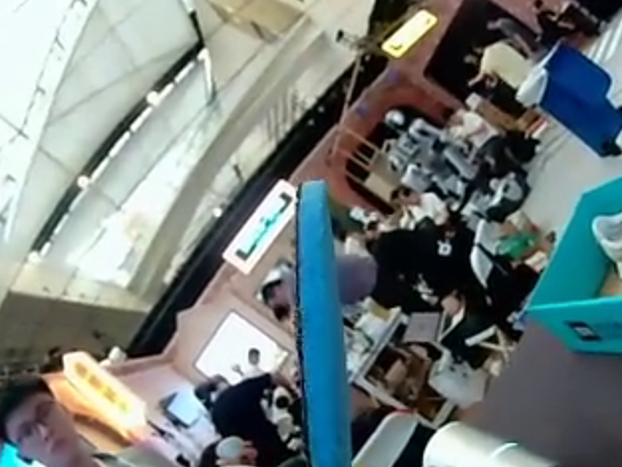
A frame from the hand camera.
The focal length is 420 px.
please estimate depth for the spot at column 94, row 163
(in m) about 5.605 m
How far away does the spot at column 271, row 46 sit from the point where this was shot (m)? about 6.564 m
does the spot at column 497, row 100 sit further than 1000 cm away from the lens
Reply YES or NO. NO
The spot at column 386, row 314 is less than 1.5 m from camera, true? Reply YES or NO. NO
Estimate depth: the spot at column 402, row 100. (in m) about 7.254 m
